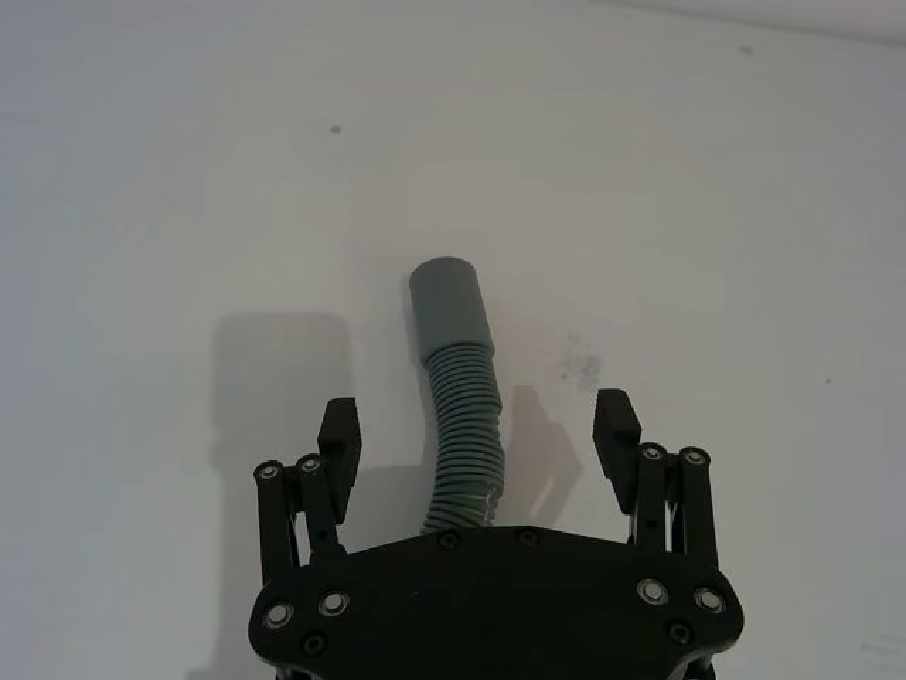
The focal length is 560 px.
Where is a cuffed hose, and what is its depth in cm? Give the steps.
Location: (469, 425)
Edges: (430, 394), (498, 391)
Size in pixels = sqrt((498 - 430)^2 + (394 - 391)^2) = 68 px
Actual size ≈ 2.3 cm
Distance = focal length * actual size / size in pixels = 560 * 2.3 / 68 = 18.9 cm
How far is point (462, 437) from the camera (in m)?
0.178
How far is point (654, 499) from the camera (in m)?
0.139
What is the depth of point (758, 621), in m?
0.192
